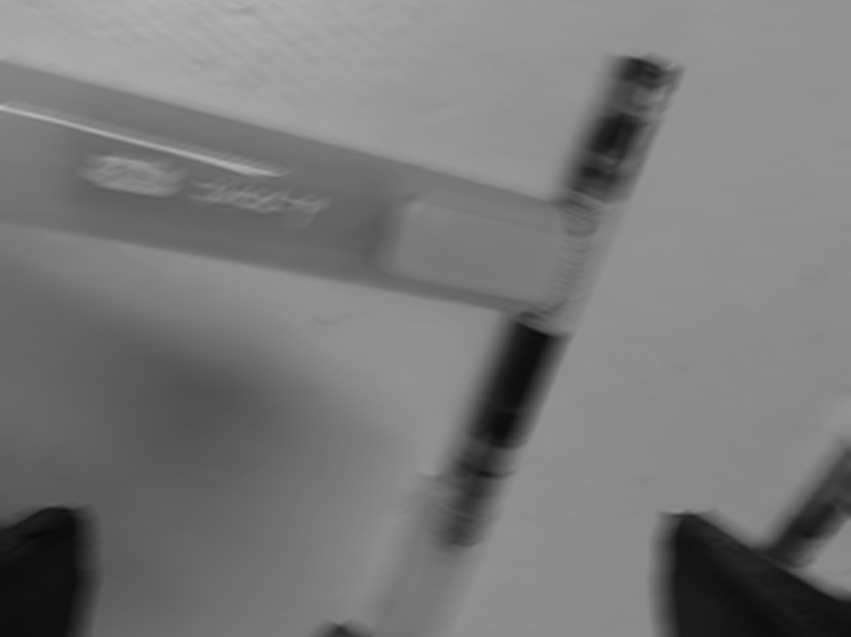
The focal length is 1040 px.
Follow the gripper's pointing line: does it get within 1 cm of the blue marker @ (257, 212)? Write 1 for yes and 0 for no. 0
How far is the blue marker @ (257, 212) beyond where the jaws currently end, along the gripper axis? 5.4 cm
